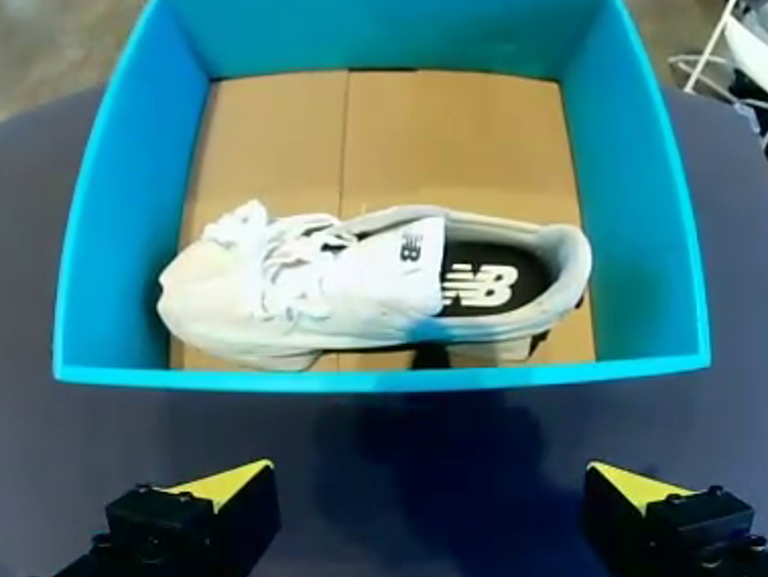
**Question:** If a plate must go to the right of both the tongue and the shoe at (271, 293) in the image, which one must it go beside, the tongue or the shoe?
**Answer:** the tongue

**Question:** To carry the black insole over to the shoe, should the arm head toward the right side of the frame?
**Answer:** no

